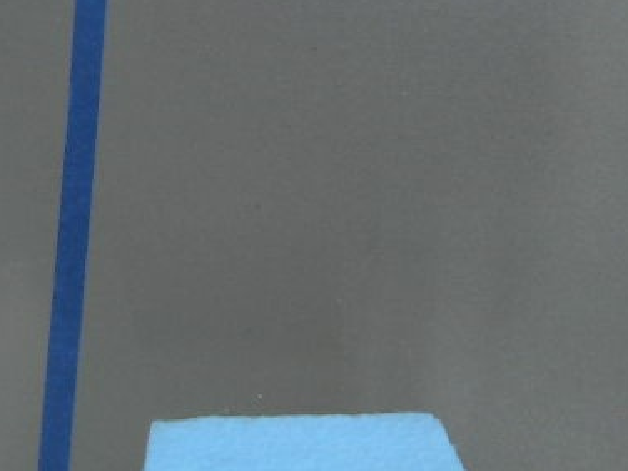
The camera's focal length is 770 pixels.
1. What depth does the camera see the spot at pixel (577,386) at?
around 238 mm
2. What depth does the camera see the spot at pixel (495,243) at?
around 234 mm
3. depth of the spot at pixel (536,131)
around 232 mm
